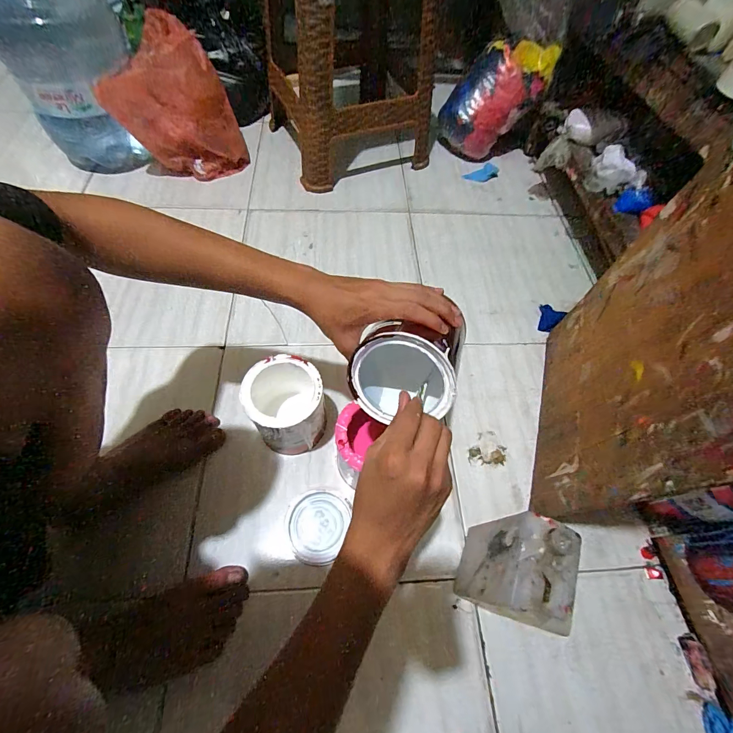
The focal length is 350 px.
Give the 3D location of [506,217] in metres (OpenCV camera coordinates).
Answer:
(0.361, -0.386, 0.915)

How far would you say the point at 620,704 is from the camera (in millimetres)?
450

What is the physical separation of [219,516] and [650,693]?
62.1cm

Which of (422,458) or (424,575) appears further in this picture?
(424,575)

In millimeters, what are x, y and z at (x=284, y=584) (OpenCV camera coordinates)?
(-114, 303, 491)

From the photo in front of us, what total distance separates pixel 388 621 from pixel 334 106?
0.983 metres

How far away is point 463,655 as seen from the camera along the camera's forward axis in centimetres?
46.2

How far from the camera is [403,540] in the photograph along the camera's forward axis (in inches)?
11.28

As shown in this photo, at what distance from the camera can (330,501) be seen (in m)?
0.540

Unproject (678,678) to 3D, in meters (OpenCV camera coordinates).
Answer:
(0.411, 0.411, 0.464)

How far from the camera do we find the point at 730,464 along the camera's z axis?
26.4cm

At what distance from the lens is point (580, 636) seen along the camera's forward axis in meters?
0.488

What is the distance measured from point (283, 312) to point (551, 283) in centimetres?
60.6

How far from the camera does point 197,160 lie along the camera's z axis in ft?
2.832

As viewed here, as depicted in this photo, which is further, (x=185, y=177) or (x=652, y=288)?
(x=185, y=177)

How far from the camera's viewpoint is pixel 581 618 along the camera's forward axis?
1.633 ft

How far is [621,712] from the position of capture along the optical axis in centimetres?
44.6

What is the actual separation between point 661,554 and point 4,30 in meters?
1.470

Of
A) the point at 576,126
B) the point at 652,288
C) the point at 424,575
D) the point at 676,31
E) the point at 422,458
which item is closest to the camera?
the point at 422,458

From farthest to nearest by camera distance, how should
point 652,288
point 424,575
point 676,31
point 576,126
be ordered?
point 576,126
point 676,31
point 424,575
point 652,288

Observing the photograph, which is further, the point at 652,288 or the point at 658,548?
the point at 658,548

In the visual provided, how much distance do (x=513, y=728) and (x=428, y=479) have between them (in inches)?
16.15

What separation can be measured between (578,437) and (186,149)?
3.350ft
